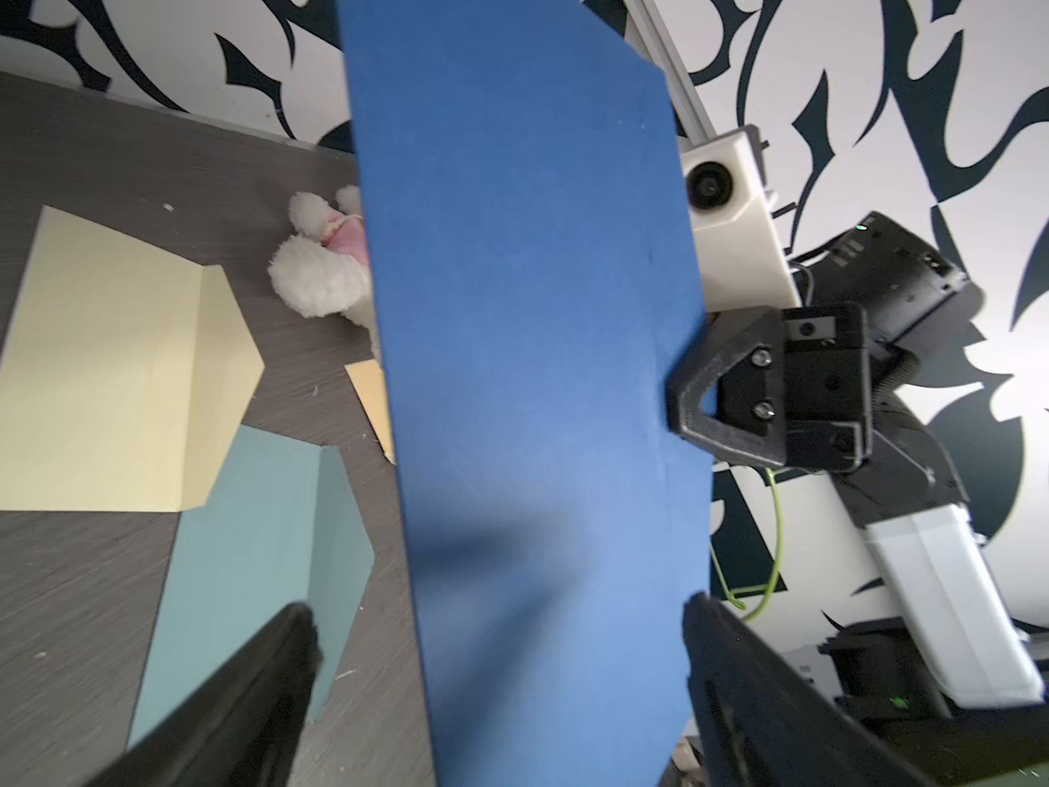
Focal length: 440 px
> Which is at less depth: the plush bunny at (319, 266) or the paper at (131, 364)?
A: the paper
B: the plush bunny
A
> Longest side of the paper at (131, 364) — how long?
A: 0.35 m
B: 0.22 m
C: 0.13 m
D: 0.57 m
B
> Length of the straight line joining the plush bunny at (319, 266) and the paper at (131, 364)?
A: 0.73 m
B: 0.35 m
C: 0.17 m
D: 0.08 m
C
